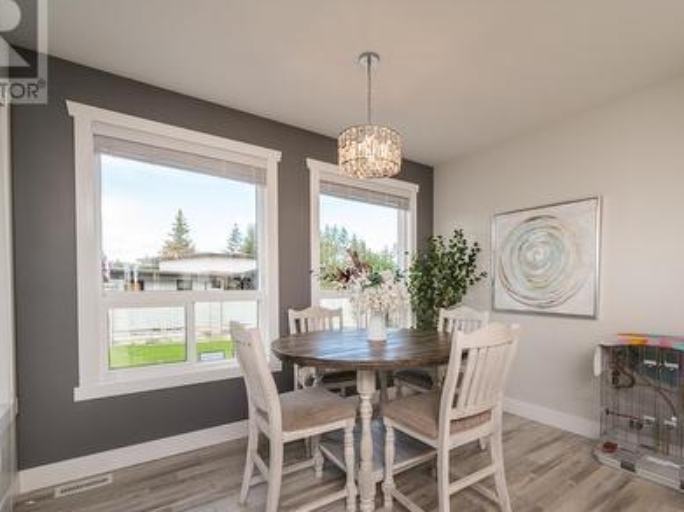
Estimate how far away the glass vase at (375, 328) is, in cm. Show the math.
Edge pixels: (376, 310), (376, 342)
Actual span ≈ 19.9 cm
Apparent span = 342 - 310 = 32 px
Focal length ≈ 350 px
Distance from the camera = focal length × actual span / apparent span = 350 × 19.9 / 32 = 217.7 cm
